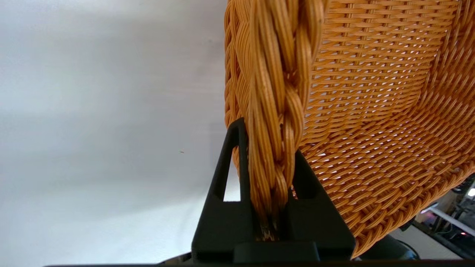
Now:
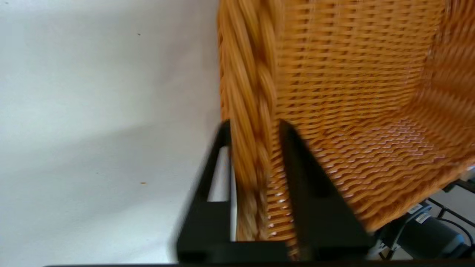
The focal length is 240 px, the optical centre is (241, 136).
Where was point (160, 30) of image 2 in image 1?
[223, 42]
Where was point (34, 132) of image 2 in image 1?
[129, 96]
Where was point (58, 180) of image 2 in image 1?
[130, 136]
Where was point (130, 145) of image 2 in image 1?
[182, 120]
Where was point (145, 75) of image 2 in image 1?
[206, 70]
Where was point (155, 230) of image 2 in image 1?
[179, 197]
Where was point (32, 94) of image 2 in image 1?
[137, 69]
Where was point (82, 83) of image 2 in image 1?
[167, 67]
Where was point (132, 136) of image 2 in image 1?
[185, 114]
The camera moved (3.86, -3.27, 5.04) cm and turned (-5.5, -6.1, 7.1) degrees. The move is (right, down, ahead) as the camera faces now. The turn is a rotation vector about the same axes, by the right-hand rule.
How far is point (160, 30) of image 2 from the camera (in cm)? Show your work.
Same point in image 1: (223, 42)
Lens distortion: small
Without the rotation = (223, 42) rotated by (5.5, 6.1, -7.1) degrees = (235, 16)
Disparity in x = 235 - 160 = 75 px
Pixels from centre = 235 - 241 = -6 px
Depth = (focal length * move right - pixels from centre * move ahead) / disparity = (240 * 3.86 - (-6) * 5.04) / 75 = (926.4 - (-30.24)) / 75 = 956.64 / 75 = 12.8 cm
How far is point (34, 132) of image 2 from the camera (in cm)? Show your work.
Same point in image 1: (129, 96)
Lens distortion: small
Without the rotation = (129, 96) rotated by (5.5, 6.1, -7.1) degrees = (152, 87)
Disparity in x = 152 - 34 = 118 px
Pixels from centre = 152 - 241 = -89 px
Depth = (focal length * move right - pixels from centre * move ahead) / disparity = (240 * 3.86 - (-89) * 5.04) / 118 = (926.4 - (-448.56)) / 118 = 1374.96 / 118 = 11.7 cm
